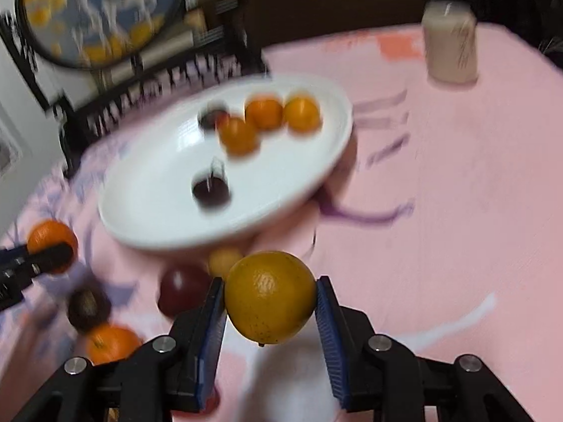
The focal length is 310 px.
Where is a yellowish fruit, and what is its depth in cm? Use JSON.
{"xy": [270, 288], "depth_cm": 10.7}
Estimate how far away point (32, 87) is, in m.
0.392
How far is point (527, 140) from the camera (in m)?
0.192
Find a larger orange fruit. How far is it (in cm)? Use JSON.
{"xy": [51, 232], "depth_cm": 18.7}
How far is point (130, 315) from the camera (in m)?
0.203
